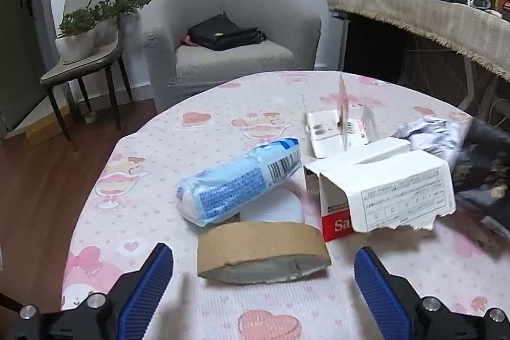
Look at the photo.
- Rotating the image by a half turn, which half holds the torn white box at pixel [384, 189], right or left?
- Left.
- Suppose the torn white box at pixel [384, 189] gets flicked horizontally so it leaves the picture as soon as possible. Does it go right or left?
- Right.
